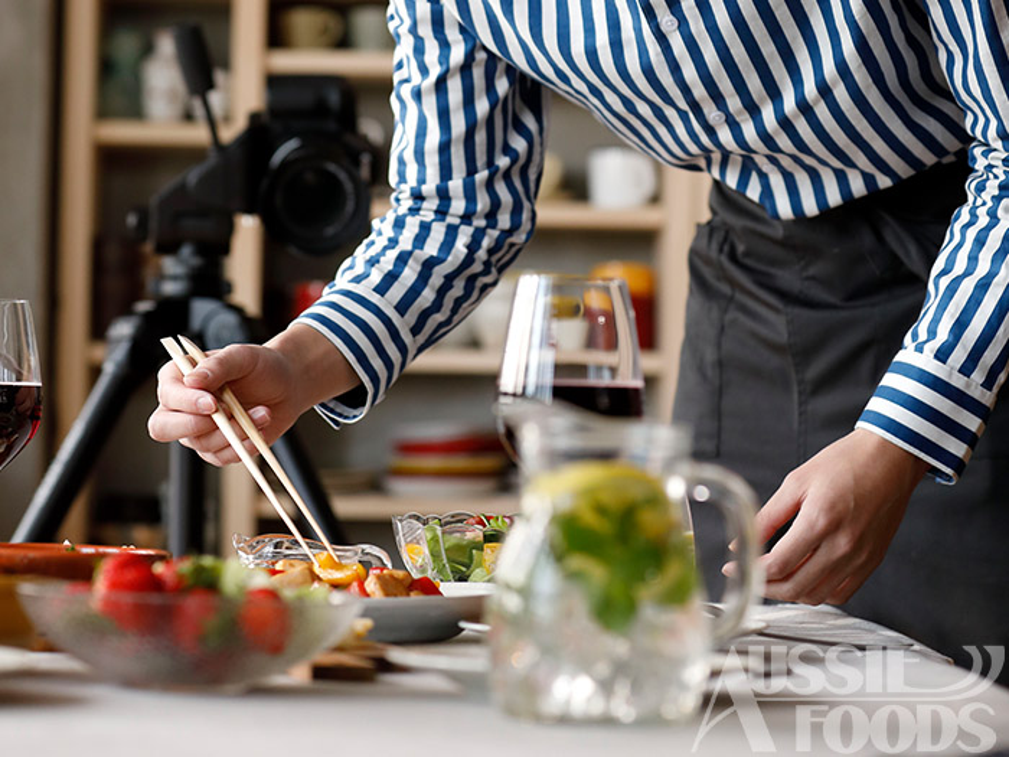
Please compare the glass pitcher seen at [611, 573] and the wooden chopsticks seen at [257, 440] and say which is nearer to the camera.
The glass pitcher
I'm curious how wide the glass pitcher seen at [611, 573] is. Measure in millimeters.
162 mm
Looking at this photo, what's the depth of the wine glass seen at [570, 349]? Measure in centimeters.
142.9 cm
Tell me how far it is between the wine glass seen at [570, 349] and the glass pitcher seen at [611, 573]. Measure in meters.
0.423 m
